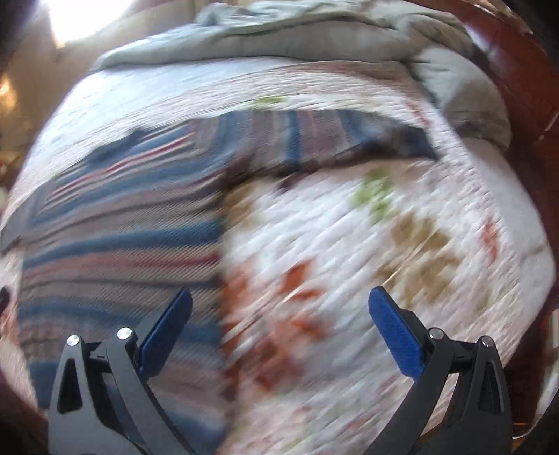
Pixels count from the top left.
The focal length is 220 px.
Q: Order the spot at (195, 65) and the spot at (271, 271) by distance to the camera: which is closest?
A: spot at (271, 271)
Q: Tell me the distance from the viewpoint to the spot at (456, 274). In centimetres, please.
A: 20.9
Q: Check whether the spot at (203, 202) lies at a greater depth than the spot at (237, 70).
A: Nope.
Q: What distance separates the spot at (231, 75) from the camera (centimetres)?
A: 46.6
Q: Tell me the distance from the viewpoint to the spot at (215, 219). In centimetres, please.
A: 24.4
Q: If you stretched a string from the spot at (203, 202) straight to the spot at (215, 219), how long would it be (centimetres)?
A: 3.0
